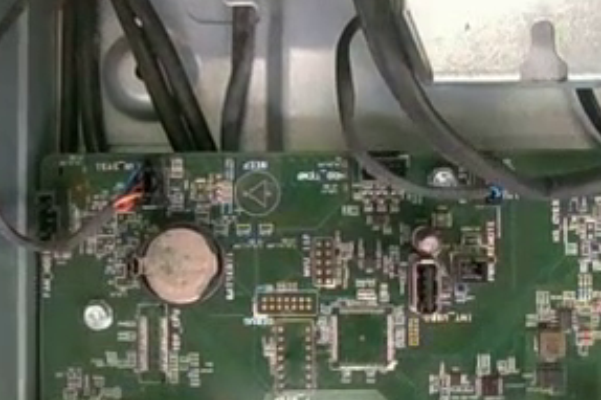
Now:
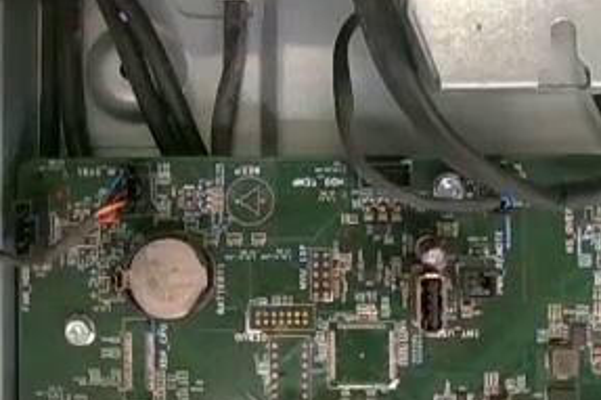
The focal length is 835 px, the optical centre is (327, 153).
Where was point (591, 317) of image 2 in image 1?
[577, 302]
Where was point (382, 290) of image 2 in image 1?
[381, 277]
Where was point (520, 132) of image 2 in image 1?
[510, 130]
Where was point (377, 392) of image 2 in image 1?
[377, 373]
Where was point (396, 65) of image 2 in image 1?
[393, 62]
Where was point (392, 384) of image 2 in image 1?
[390, 365]
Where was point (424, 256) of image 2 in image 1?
[419, 244]
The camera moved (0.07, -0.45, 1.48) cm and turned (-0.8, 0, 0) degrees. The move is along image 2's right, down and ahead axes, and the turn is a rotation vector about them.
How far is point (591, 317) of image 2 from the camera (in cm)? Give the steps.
Match in image 1: (577, 302)
Lens distortion: small
Without the rotation = (577, 302) rotated by (0.8, 0, 0) degrees = (576, 290)
Disparity in y = 290 - 317 = -27 px
Pixels from centre = 290 - 153 = 137 px
Depth = (focal length * move down - pixels from centre * move ahead) / disparity = (835 * (-0.45) - 137 * 1.48) / (-27) = (-375.75 - 202.76) / (-27) = -578.51 / (-27) = 21.4 cm
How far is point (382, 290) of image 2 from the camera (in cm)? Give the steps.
Match in image 1: (381, 277)
Lens distortion: small
Without the rotation = (381, 277) rotated by (0.8, 0, 0) degrees = (381, 265)
Disparity in y = 265 - 290 = -25 px
Pixels from centre = 265 - 153 = 112 px
Depth = (focal length * move down - pixels from centre * move ahead) / disparity = (835 * (-0.45) - 112 * 1.48) / (-25) = (-375.75 - 165.76) / (-25) = -541.51 / (-25) = 21.7 cm
